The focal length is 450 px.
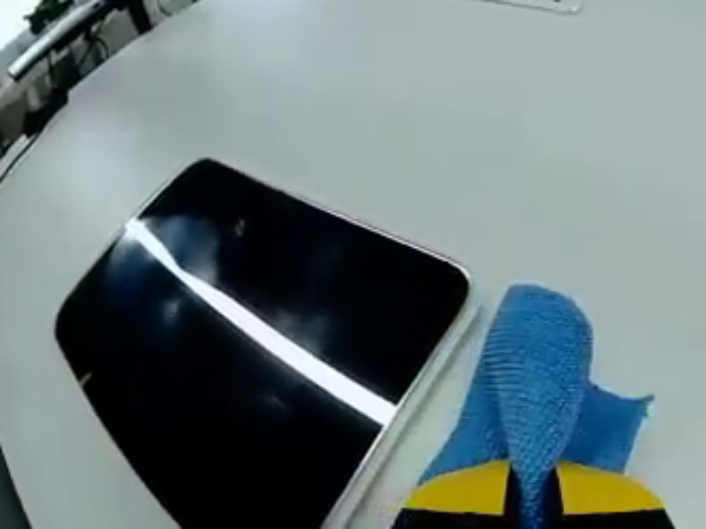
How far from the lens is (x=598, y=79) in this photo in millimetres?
257

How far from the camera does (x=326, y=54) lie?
370 mm

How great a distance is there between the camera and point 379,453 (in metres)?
0.140

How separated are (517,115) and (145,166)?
279mm

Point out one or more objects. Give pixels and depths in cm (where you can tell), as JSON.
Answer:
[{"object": "blue cleaning cloth", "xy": [526, 374], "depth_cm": 10.8}, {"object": "mirror", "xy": [260, 353]}]

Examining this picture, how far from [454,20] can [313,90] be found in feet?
0.521

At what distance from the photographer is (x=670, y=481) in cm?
10.6

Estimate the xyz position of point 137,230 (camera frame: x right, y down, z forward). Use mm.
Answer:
(-142, -21, 265)

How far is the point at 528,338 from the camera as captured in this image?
11.6 centimetres

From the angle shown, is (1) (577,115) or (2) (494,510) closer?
(2) (494,510)

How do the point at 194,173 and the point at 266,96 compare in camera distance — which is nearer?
the point at 194,173

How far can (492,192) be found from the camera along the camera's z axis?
209 mm

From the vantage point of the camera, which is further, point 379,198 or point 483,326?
point 379,198

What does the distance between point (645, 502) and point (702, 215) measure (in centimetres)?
16.6

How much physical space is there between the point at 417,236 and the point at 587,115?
137 millimetres

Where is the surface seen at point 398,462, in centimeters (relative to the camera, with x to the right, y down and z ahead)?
(1.2, 6.5, 14.0)

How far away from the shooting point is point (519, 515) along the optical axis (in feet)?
0.267

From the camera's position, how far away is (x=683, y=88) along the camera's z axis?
0.770 feet
